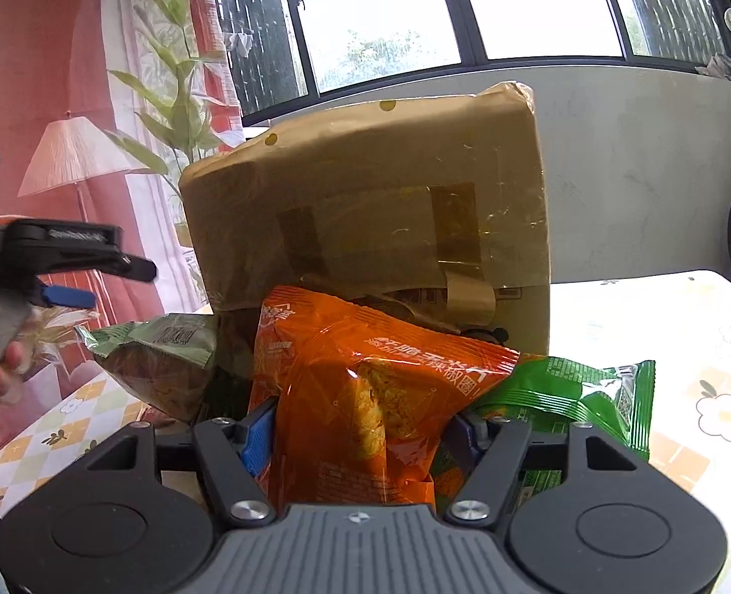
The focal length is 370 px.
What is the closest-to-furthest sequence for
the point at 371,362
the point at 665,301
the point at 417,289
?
the point at 371,362 → the point at 417,289 → the point at 665,301

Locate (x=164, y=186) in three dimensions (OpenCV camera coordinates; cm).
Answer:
(-40.1, -22.6, 65.4)

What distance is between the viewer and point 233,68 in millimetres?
1565

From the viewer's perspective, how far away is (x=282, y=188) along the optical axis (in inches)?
10.10

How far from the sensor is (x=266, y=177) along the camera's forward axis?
0.257 meters

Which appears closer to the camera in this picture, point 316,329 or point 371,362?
point 371,362

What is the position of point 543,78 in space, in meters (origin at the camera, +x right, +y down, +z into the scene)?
(0.695, -0.859, 1.167)

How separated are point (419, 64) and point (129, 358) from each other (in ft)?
5.319

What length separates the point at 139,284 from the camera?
604 mm

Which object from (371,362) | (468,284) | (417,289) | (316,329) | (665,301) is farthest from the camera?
(665,301)

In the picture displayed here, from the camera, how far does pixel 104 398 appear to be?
1.295 feet

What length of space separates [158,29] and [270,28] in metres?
1.177

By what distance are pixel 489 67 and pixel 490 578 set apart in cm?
167.7

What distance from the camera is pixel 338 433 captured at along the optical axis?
0.108 metres

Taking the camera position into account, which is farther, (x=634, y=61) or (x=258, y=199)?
(x=634, y=61)

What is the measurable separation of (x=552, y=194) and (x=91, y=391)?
156.4 centimetres

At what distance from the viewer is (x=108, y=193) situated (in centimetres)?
53.2

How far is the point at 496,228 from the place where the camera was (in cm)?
22.3

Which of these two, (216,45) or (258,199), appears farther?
(216,45)

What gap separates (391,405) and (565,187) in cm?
151.2

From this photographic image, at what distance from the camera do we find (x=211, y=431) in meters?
0.084

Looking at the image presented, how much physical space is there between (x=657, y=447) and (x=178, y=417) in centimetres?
34.7

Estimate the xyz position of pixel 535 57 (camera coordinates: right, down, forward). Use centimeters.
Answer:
(72.0, -102.0, 123.4)
